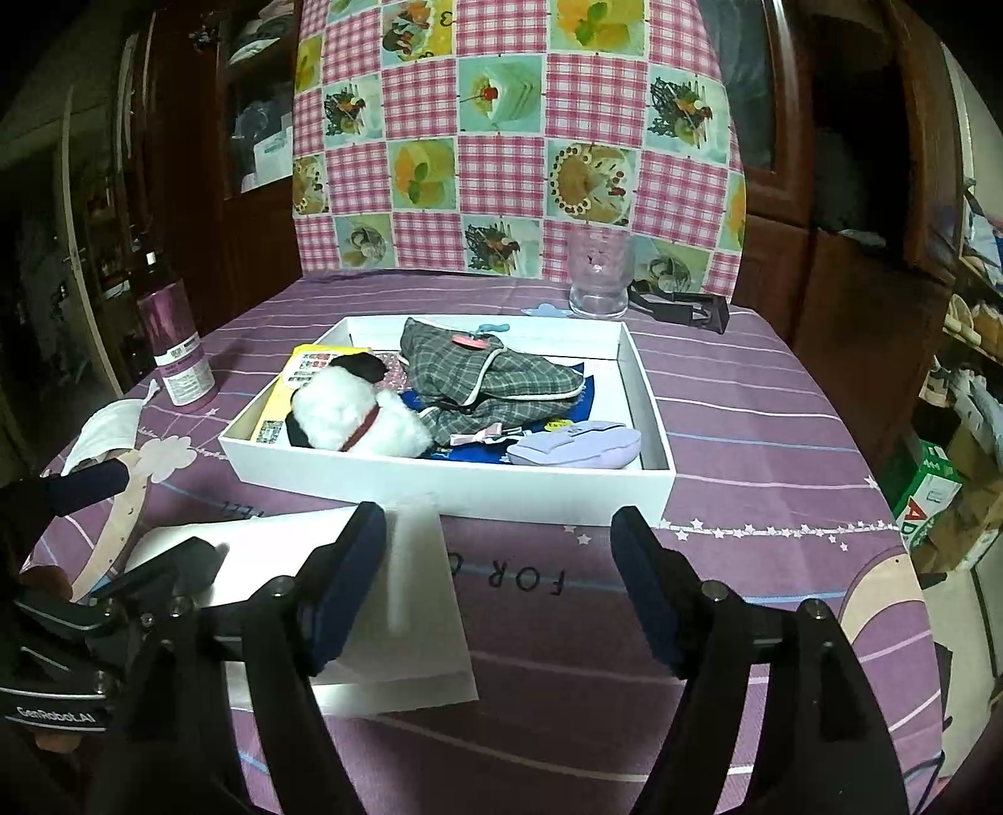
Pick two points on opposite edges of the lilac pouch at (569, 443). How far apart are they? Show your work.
Actual span: about 6.5 cm
Endpoints: (518, 441), (640, 446)
Apparent span = sqrt((640 - 518)^2 + (446 - 441)^2) = 122 px
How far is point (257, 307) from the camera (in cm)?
59.9
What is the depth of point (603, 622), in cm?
14.7
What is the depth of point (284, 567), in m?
0.110
